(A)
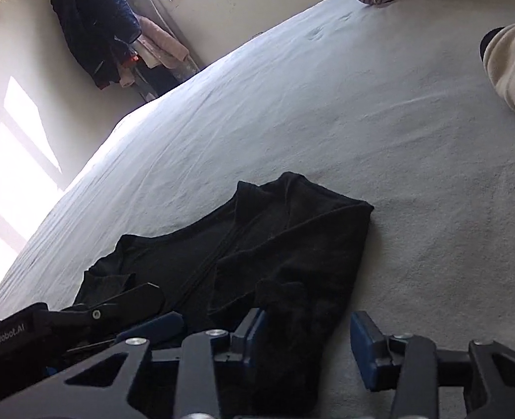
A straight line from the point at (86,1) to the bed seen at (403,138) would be 2557 mm long.
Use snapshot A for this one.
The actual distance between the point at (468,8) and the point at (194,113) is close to 622 mm.
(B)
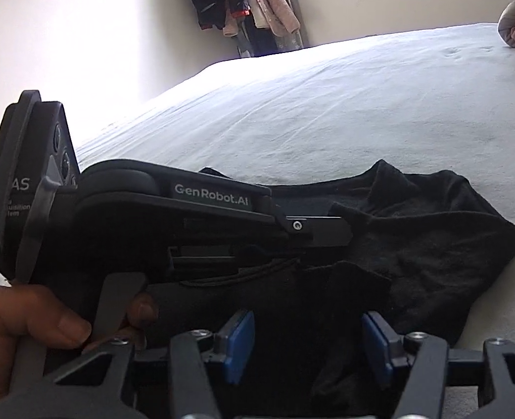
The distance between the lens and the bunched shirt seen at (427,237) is 170 mm.
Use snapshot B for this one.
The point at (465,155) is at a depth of 265 mm.
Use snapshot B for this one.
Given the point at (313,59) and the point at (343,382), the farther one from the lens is the point at (313,59).
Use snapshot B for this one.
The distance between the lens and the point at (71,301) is 149 mm.
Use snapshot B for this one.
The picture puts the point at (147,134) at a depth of 858 mm.
